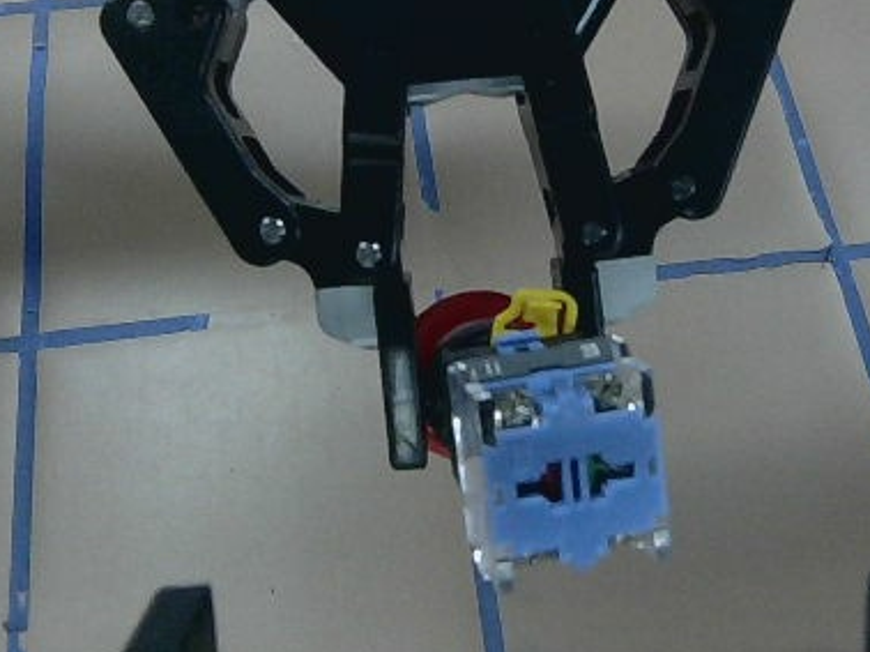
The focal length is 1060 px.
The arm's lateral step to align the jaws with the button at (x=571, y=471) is 0.7 centimeters right.
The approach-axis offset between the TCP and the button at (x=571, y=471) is 2.0 centimeters.
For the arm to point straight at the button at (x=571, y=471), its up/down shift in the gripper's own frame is 1.5 centimeters up.
